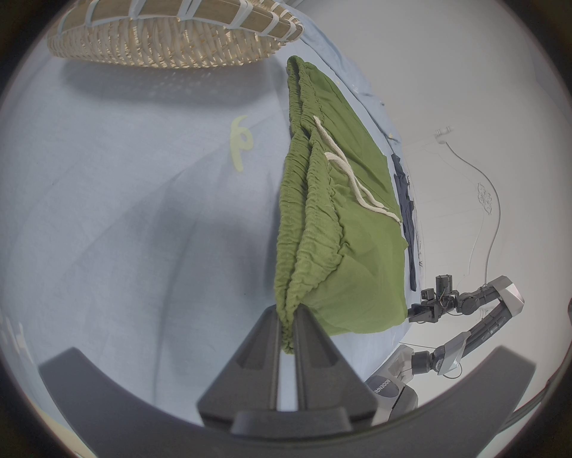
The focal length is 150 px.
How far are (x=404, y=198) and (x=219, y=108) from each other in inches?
31.22

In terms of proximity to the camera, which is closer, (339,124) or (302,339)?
(302,339)

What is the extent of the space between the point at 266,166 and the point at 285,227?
6.1 centimetres

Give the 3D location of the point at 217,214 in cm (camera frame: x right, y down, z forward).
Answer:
(-4.5, -0.9, 9.5)

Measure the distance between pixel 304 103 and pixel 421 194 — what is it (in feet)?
4.181

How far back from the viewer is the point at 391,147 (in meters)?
0.738

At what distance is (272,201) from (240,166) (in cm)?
3.8

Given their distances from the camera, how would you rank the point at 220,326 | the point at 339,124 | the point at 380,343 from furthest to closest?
the point at 380,343
the point at 339,124
the point at 220,326

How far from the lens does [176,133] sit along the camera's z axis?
8.1 cm

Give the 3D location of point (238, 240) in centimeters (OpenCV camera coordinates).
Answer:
(-3.2, 0.8, 10.2)

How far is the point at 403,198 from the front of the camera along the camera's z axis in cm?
59.7

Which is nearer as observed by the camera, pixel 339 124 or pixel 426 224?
pixel 339 124

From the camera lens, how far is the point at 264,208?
12.0 cm

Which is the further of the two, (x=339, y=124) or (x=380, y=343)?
(x=380, y=343)

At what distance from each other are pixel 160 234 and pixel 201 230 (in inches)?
0.96

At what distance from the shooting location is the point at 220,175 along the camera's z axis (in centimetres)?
9.9

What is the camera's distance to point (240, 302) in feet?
0.310

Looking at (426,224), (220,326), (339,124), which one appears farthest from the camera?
(426,224)

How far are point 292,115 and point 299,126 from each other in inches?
0.83

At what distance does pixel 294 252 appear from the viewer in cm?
9.4

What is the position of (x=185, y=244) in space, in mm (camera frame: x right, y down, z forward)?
(-58, 9, 80)

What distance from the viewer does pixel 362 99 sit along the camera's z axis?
497 millimetres

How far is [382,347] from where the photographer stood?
0.842ft
